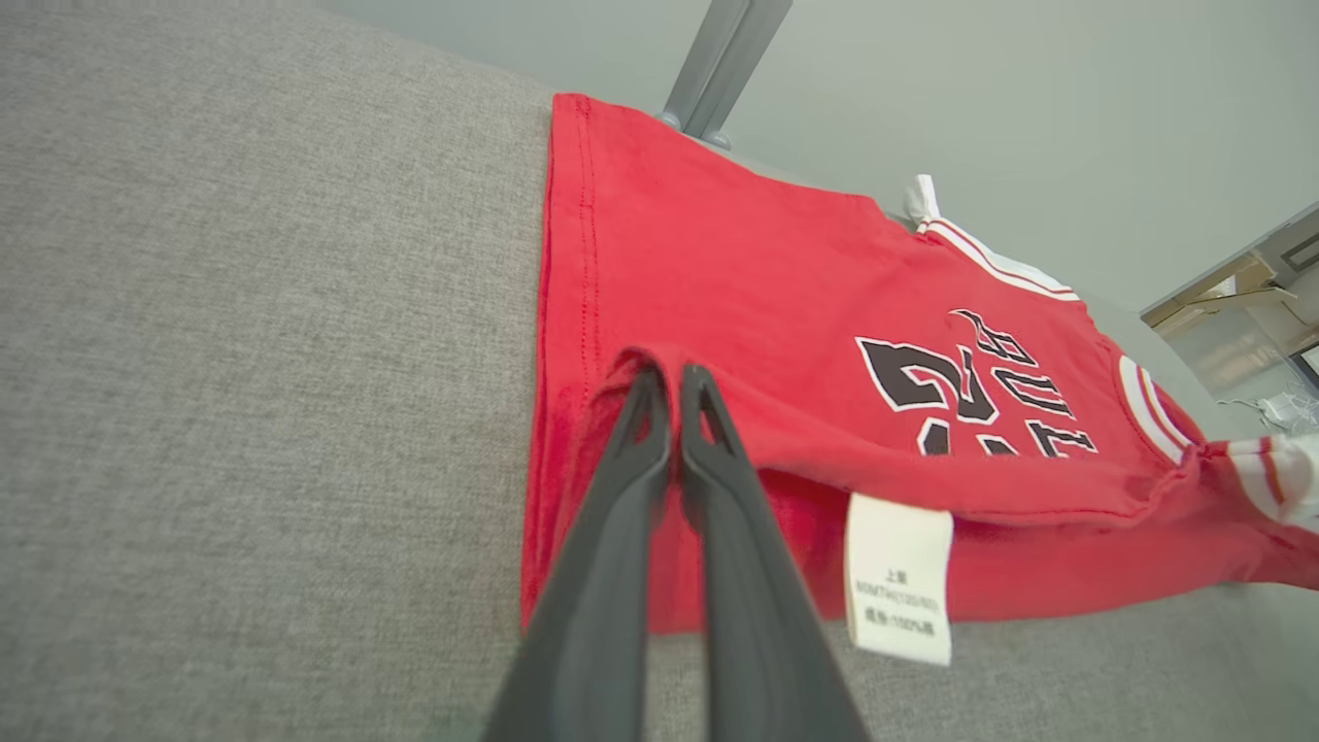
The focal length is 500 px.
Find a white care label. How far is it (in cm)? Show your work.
Pixel: (897, 577)
Edge pixels: (897, 657), (898, 504)
Apparent size = sqrt((898 - 897)^2 + (657 - 504)^2) = 153 px
Physical size ≈ 3.3 cm
Depth = focal length * physical size / apparent size = 500 * 3.3 / 153 = 10.8 cm
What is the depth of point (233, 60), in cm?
18.3
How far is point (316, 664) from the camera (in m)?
0.098
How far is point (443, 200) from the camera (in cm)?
18.0
